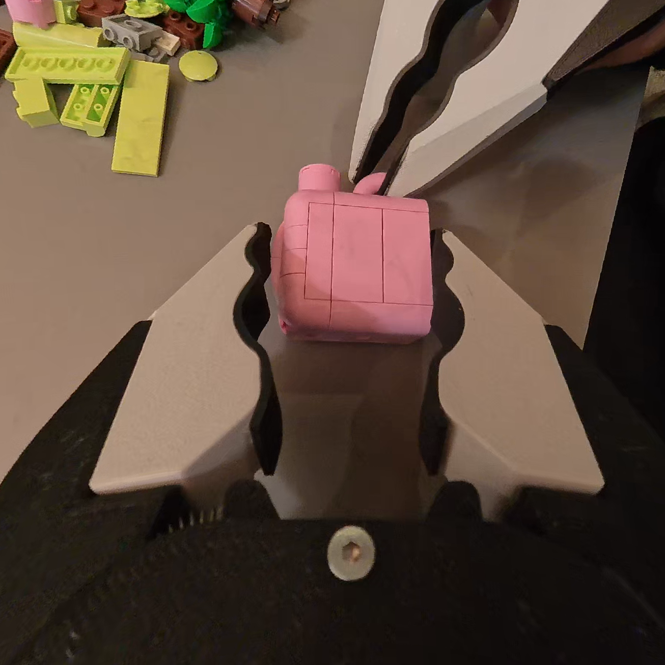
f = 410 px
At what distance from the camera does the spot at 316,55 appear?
7.0 inches
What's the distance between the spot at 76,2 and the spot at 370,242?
6.5 inches
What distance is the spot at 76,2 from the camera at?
6.3 inches
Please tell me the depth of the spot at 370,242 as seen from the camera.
5.0 inches
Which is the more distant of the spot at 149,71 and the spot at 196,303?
the spot at 149,71
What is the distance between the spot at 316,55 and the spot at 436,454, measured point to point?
7.2 inches
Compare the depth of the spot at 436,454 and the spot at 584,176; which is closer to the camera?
the spot at 436,454
